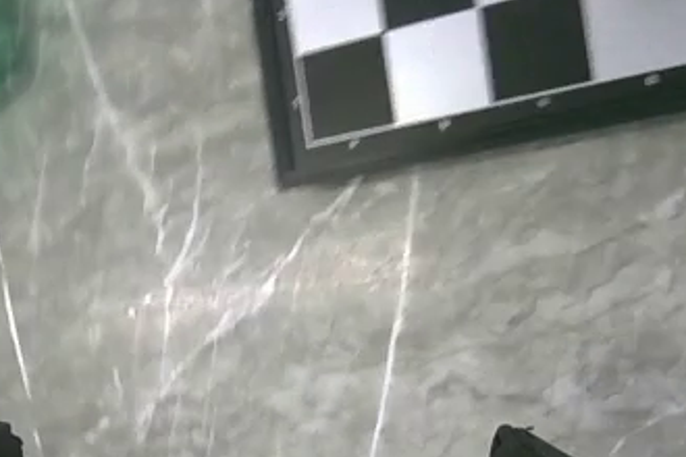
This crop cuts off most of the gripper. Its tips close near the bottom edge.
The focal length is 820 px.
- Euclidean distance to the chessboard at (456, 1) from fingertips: 21.6 centimetres.
